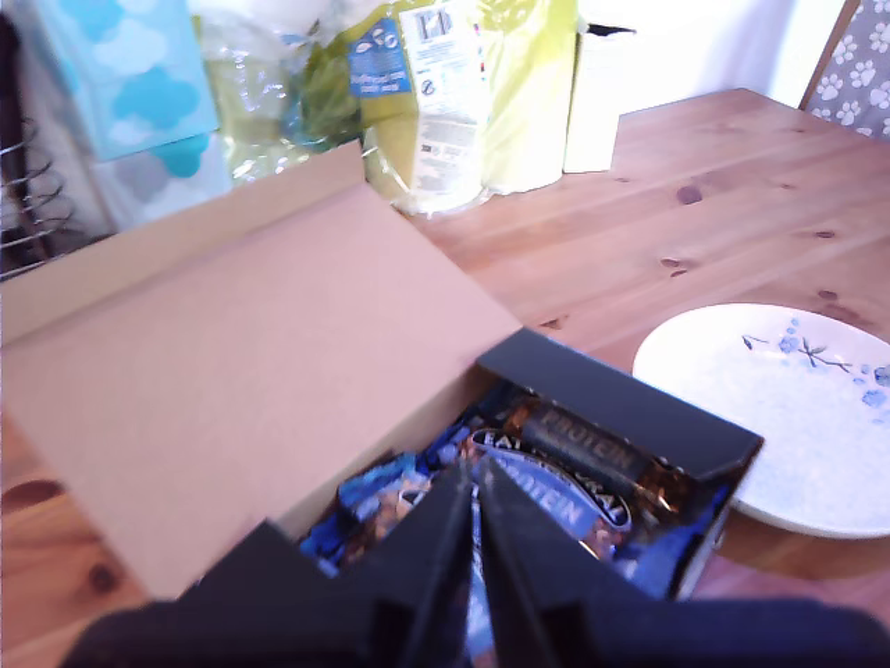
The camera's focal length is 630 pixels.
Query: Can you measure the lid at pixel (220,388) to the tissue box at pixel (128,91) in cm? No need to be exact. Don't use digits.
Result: Thirty centimetres.
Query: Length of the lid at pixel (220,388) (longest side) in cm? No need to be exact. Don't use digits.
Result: Twenty-two centimetres.
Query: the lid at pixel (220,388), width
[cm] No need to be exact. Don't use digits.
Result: Fifteen centimetres.
